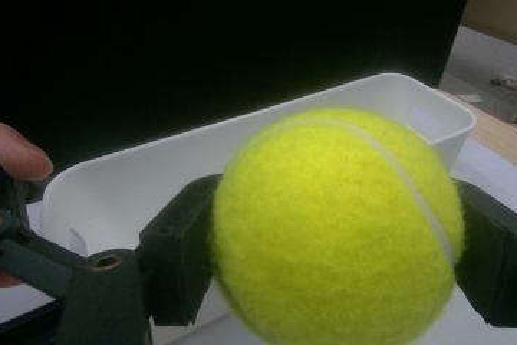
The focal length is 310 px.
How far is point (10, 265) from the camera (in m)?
0.090
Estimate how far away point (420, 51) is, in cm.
127.1
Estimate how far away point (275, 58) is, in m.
1.112
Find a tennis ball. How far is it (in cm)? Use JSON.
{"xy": [336, 236], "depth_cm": 6.7}
